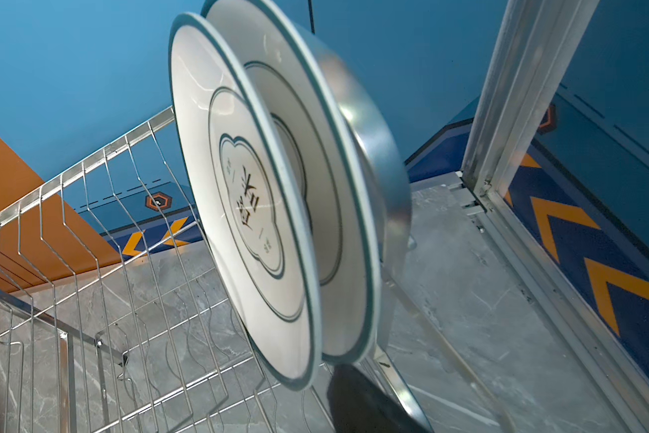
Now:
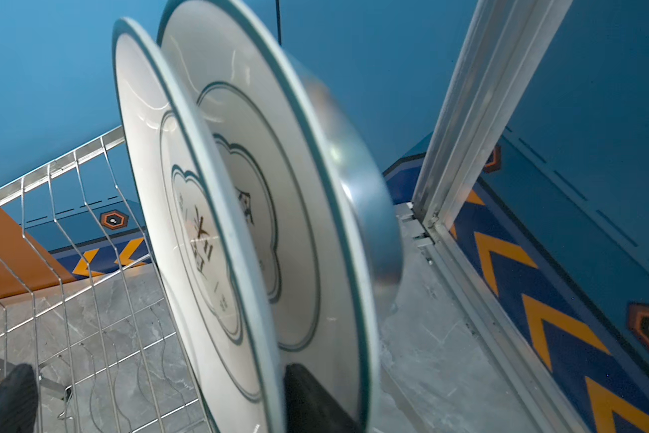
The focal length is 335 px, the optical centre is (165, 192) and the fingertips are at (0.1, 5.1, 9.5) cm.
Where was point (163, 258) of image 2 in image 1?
[209, 224]
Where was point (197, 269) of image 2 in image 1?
[243, 223]
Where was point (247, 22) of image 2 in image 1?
[271, 12]
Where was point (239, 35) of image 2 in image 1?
[267, 23]
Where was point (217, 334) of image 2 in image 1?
[259, 275]
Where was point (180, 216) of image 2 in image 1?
[226, 182]
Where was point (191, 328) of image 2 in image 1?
[234, 276]
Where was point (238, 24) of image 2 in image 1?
[265, 14]
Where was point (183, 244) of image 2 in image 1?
[229, 207]
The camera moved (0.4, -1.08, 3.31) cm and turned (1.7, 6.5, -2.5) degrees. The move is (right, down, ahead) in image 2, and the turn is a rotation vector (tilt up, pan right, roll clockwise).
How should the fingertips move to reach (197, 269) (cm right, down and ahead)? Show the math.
In image 1: (243, 223)
Lens distortion: small
With the camera's turn undone = (243, 223) rotated by (-1.7, -6.5, 2.5) degrees = (202, 235)
Disparity in y = 235 − 269 = -34 px
Pixels from centre = 235 − 192 = 43 px
Depth = (focal length × move down − pixels from centre × move ahead) / disparity = (335 × (-1.08) − 43 × 3.31) / (-34) = (-361.8 − 142.33) / (-34) = -504.13 / (-34) = 14.8 cm
Right of the camera ≈ 1.5 cm
Down from the camera ≈ 3.2 cm
Offset = (right, down, depth) − fingertips = (1.5, 3.2, 14.8) − (0.1, 5.1, 9.5) = (1.4, -1.9, 5.3) cm
Between the fingers? no
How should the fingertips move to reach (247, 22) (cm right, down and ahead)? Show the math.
In image 1: (271, 12)
Lens distortion: small, but non-square pixels can throw off triangulation
Depth ≈ 9.2 cm
Right of the camera ≈ 2.2 cm
Down from the camera ≈ -4.3 cm
Offset = (right, down, depth) − fingertips = (2.2, -4.3, 9.2) − (0.1, 5.1, 9.5) = (2.1, -9.4, -0.3) cm
Between the fingers? no
